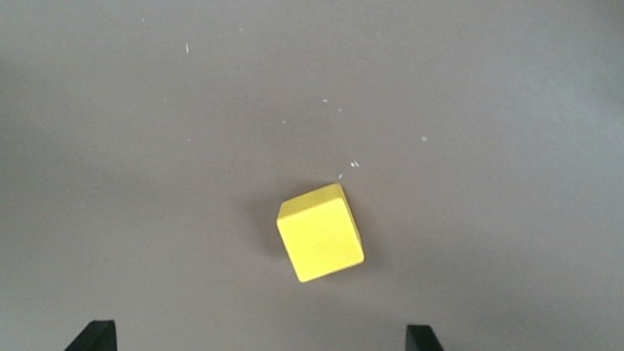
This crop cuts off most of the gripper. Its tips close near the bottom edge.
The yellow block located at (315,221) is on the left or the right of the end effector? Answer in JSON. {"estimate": "right"}
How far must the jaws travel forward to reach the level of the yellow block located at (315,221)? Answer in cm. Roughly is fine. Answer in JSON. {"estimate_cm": 17}
